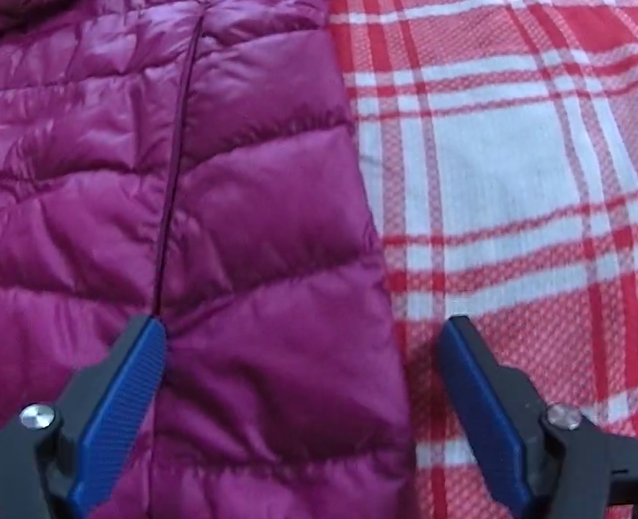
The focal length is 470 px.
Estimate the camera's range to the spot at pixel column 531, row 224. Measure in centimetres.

13.3cm

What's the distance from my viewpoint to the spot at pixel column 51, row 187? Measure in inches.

5.9in

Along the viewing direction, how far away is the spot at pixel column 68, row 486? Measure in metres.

0.065m

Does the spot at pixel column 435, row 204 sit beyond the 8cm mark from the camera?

yes

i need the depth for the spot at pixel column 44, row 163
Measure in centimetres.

15.8cm

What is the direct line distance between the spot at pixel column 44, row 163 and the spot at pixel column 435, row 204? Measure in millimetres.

143mm

